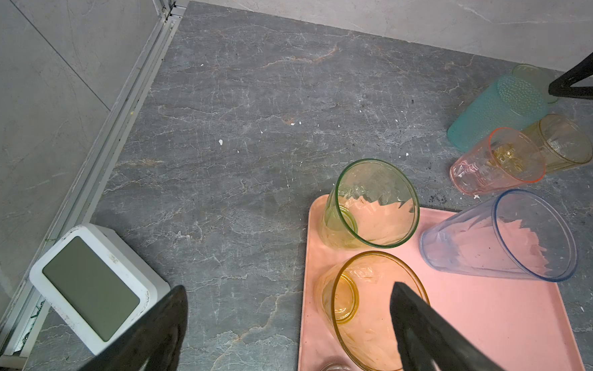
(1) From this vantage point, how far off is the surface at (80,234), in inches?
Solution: 10 inches.
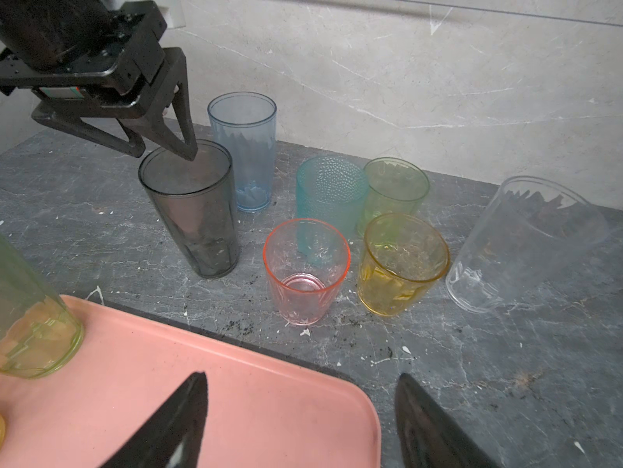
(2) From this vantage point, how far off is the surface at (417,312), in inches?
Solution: 13 inches.
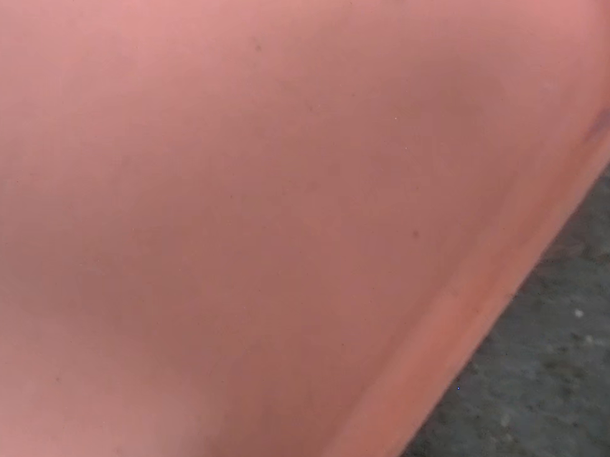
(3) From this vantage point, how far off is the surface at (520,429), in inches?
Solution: 4 inches.
